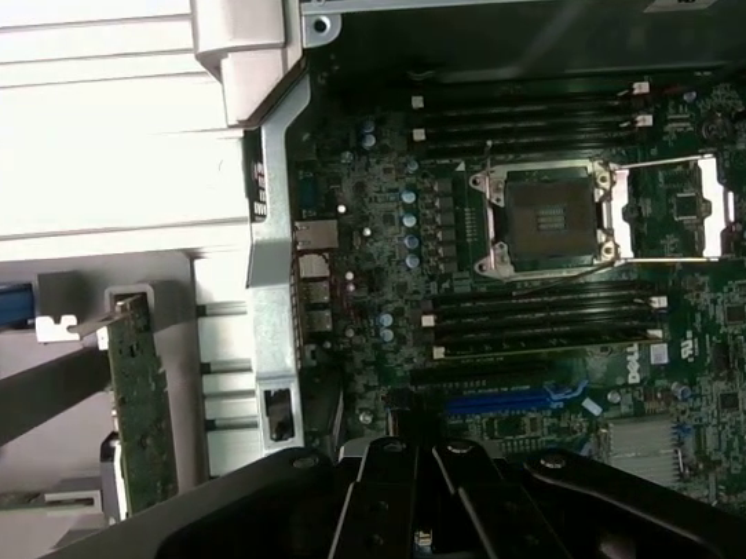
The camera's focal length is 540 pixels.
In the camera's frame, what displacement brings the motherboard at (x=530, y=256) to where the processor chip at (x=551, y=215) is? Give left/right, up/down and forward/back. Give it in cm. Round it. Right: 1 centimetre / up: 3 centimetres / back: 0 centimetres.
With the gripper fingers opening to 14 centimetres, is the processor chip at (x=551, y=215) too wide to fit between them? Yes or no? No.
